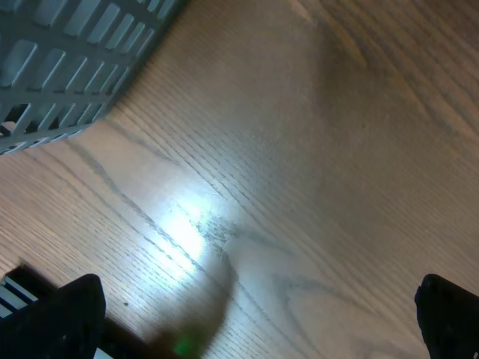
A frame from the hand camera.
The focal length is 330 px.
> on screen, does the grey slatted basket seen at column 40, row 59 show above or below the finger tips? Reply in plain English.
In the 2D image, the grey slatted basket seen at column 40, row 59 is above the finger tips.
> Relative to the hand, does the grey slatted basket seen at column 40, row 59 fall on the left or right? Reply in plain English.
Pretty sure it's left.
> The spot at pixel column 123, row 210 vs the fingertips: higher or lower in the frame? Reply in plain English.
The spot at pixel column 123, row 210 is higher in the frame.
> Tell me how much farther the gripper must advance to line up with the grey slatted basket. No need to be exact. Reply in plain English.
11 centimetres from the fingertips.
